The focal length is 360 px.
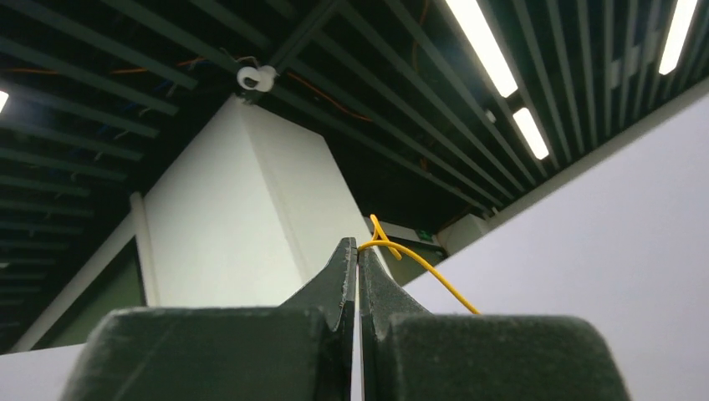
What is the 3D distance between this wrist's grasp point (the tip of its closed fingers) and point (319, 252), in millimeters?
1041

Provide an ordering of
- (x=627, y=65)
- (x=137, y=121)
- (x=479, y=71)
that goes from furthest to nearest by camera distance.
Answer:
(x=627, y=65)
(x=479, y=71)
(x=137, y=121)

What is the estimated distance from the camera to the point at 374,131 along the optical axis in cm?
211.2

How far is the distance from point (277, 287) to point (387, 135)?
4.479 feet

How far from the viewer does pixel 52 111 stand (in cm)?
127.1

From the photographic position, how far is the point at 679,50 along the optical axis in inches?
102.75

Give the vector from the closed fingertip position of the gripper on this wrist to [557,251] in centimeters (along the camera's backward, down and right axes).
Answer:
(-48.9, 6.6, 35.0)

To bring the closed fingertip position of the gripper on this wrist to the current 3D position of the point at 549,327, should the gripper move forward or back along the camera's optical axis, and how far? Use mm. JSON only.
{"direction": "back", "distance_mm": 115}

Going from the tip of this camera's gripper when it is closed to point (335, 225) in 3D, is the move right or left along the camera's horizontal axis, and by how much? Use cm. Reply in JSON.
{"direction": "left", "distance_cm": 9.4}

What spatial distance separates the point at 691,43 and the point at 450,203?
2.136 m

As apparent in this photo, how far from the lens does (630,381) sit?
554mm

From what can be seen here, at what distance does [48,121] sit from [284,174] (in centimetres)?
85.0

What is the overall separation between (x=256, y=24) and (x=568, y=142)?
290.8 centimetres

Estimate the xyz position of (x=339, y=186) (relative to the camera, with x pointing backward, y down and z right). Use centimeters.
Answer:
(-161.4, -7.8, -9.3)

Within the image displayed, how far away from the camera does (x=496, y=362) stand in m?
0.032

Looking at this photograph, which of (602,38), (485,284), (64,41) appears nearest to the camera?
(485,284)

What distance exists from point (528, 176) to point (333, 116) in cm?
232.9

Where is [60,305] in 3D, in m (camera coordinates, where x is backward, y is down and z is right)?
(-1.885, 0.535, -1.587)

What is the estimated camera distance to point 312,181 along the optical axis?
1.454 metres

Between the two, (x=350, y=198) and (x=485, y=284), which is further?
(x=350, y=198)

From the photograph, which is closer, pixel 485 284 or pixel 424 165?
pixel 485 284

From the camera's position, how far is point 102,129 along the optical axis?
1.404 meters

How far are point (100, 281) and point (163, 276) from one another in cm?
53.0

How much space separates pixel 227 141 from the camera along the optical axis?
4.511 feet

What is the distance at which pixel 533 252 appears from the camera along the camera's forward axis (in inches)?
25.88

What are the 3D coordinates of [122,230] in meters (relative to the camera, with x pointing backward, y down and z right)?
(-1.658, 0.120, -1.105)

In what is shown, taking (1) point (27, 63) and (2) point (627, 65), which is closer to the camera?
(1) point (27, 63)
